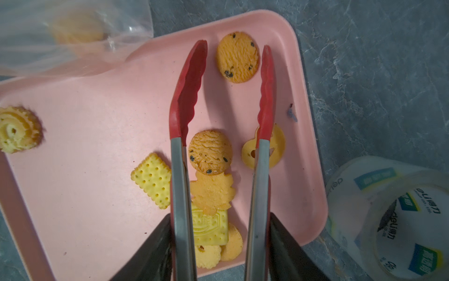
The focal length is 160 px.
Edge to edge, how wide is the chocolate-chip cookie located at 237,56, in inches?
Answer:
1.6 in.
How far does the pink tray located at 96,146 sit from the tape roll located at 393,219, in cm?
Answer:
33.0 cm.
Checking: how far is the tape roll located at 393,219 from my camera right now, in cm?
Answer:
17.8 cm.
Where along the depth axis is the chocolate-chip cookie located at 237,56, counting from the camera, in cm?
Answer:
14.8 cm.
